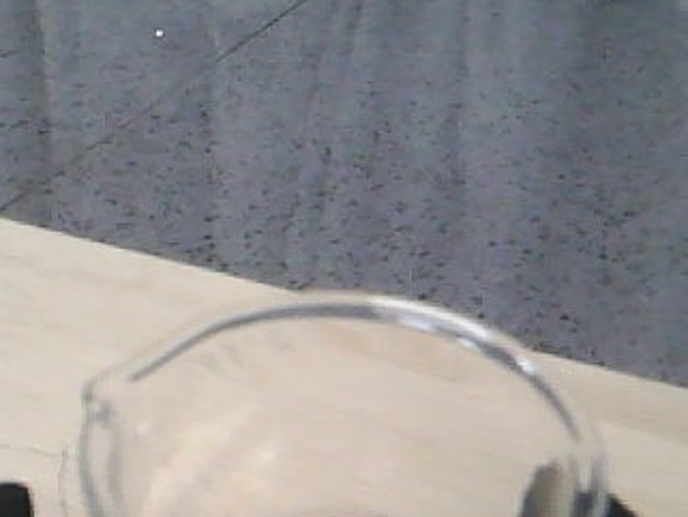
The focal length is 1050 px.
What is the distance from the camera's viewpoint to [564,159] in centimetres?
34.4

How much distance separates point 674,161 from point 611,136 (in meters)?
0.025

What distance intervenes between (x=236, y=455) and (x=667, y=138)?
0.270m

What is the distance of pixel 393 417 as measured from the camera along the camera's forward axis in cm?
14.0

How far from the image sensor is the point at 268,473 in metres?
0.133

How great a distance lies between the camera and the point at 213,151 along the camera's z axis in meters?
0.339

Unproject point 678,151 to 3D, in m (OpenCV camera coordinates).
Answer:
(0.110, -0.035, 0.355)

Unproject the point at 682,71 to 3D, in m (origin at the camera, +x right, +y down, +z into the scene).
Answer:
(0.133, -0.073, 0.421)

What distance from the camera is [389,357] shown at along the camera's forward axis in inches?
5.53

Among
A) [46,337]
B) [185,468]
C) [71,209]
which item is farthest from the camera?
[71,209]

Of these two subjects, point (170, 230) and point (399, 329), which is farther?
point (170, 230)

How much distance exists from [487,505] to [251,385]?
0.034 metres

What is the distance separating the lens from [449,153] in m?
0.345

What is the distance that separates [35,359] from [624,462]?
0.113 metres

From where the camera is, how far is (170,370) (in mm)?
128

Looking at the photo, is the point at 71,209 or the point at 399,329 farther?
the point at 71,209

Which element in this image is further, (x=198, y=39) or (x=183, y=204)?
(x=198, y=39)

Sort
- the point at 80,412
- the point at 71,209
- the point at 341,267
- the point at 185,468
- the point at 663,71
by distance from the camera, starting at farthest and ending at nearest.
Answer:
1. the point at 663,71
2. the point at 71,209
3. the point at 341,267
4. the point at 80,412
5. the point at 185,468

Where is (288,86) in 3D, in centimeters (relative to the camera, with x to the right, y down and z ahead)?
(-2.1, -6.4, 39.1)

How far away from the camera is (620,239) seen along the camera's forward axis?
29.9 cm

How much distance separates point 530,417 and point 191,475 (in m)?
0.051

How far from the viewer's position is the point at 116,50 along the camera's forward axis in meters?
0.419

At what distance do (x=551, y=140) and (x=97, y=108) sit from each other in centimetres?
15.7
